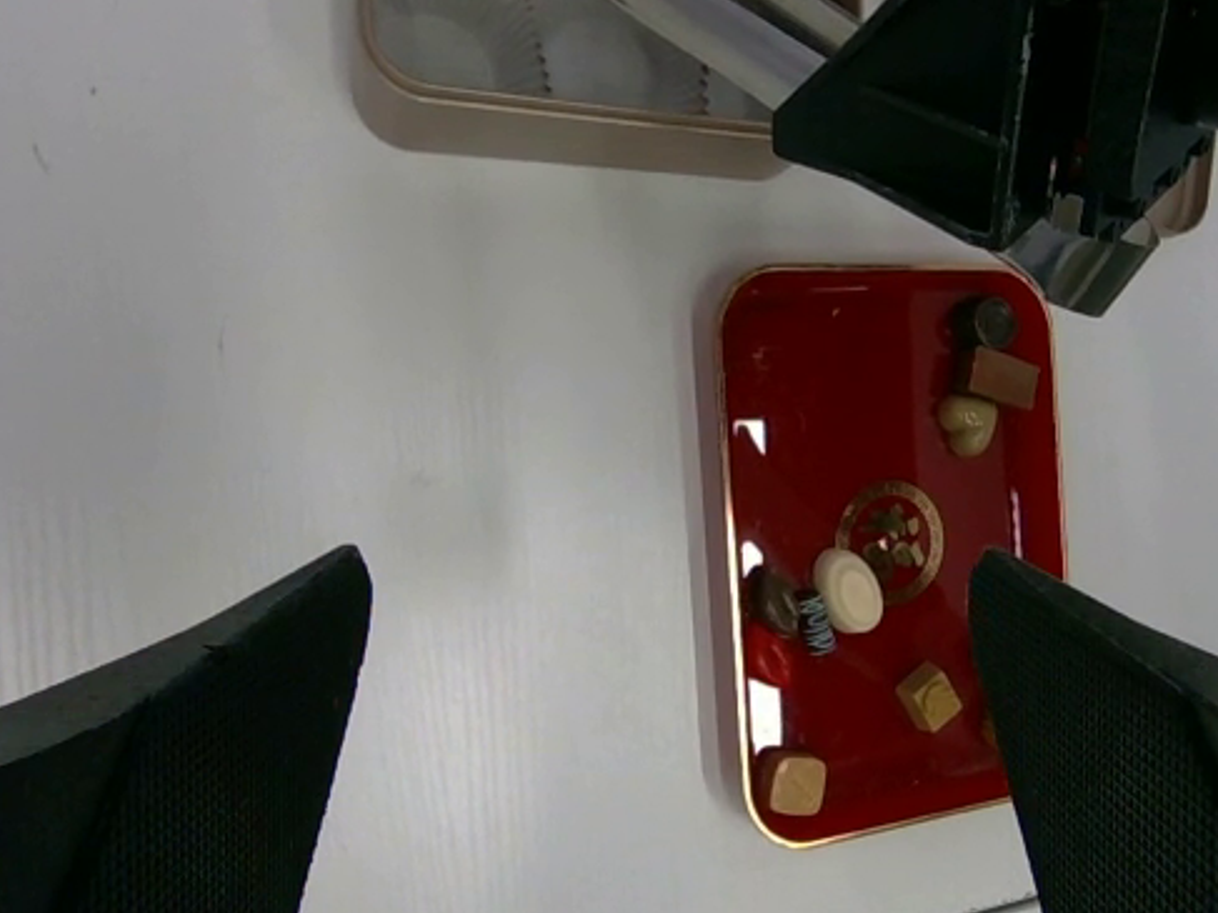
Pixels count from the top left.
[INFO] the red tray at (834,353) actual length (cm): 24.1
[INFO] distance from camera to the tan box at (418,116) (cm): 33.5
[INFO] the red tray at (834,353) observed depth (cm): 42.7
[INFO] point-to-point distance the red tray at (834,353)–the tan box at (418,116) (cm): 19.4
